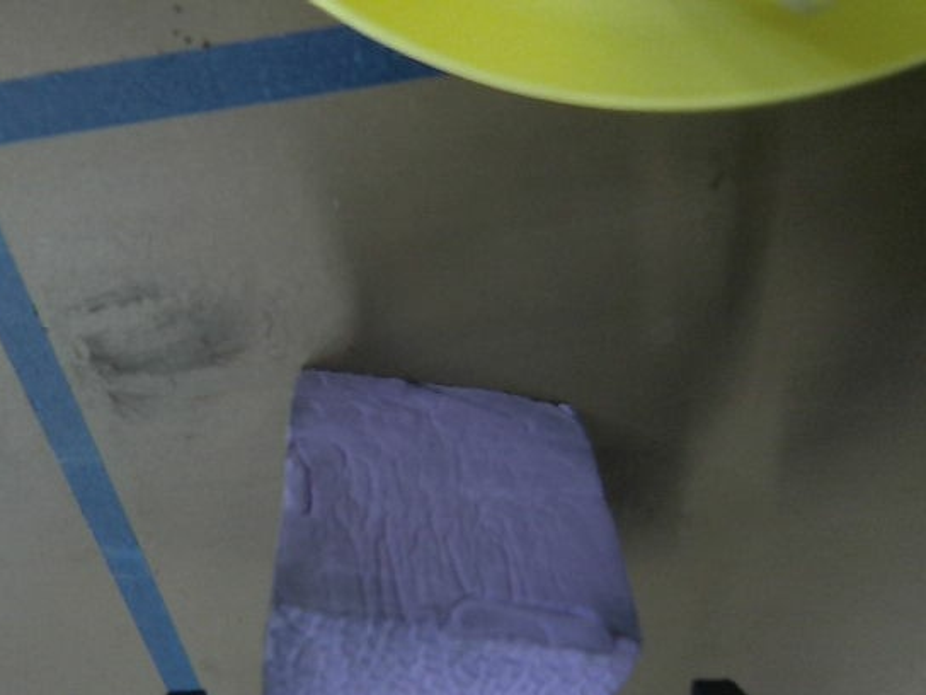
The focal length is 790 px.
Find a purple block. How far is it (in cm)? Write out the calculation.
Pixel: (441, 595)
Opposite edges: (272, 590), (638, 629)
Size in pixels = sqrt((638 - 272)^2 + (629 - 590)^2) = 368 px
Physical size: about 5.4 cm
Depth = focal length * physical size / size in pixels = 790 * 5.4 / 368 = 11.6 cm
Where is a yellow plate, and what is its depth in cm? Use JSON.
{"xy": [635, 51], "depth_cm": 11.2}
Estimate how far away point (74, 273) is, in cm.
15.1
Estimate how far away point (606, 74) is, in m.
0.111
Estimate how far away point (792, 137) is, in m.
0.133
